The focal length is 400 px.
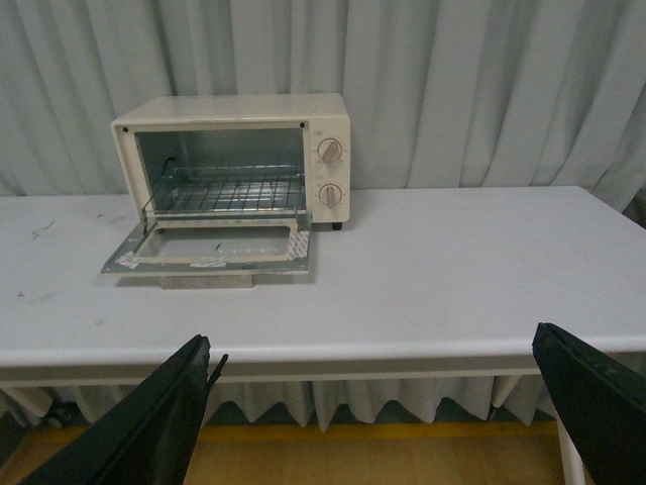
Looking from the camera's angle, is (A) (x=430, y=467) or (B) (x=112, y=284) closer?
(B) (x=112, y=284)

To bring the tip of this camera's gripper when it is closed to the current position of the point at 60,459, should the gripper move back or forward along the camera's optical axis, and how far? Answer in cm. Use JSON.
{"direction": "back", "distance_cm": 3.7}

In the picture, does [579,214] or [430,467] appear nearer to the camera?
[579,214]

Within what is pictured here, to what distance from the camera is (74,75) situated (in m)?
0.689

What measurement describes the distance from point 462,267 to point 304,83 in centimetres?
41.4

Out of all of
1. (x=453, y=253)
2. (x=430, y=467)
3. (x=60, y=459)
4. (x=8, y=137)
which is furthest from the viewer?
(x=430, y=467)

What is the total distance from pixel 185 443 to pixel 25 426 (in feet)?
4.335

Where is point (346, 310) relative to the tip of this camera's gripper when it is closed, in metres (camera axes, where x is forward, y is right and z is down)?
(0.415, 0.022, 0.059)

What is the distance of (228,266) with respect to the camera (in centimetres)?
53.5

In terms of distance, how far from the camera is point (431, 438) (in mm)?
1123

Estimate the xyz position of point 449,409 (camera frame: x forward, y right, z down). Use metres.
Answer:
(1.194, 0.376, 0.485)

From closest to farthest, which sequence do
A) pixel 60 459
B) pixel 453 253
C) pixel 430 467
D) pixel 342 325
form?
pixel 60 459 → pixel 342 325 → pixel 453 253 → pixel 430 467

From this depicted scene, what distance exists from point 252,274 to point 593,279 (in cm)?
48.6

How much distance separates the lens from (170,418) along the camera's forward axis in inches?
3.14

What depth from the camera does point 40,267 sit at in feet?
1.995

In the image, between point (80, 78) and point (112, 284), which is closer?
point (112, 284)

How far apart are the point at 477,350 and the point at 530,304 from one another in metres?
0.120

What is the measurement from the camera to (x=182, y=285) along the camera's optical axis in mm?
552

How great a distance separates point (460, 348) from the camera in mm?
461

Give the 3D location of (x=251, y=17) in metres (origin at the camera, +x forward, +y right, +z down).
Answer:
(0.657, -0.119, -0.378)

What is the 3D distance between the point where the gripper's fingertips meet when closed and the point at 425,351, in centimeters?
38.6

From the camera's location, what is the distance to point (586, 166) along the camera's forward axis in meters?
0.788

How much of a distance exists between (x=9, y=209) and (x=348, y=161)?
0.704 m

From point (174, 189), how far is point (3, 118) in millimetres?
351

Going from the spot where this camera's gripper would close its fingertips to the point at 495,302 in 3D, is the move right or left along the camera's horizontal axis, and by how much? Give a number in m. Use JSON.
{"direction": "right", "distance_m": 0.217}

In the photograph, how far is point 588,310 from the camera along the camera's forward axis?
512 mm

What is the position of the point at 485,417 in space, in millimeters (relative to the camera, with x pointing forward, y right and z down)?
(1080, 436, 462)
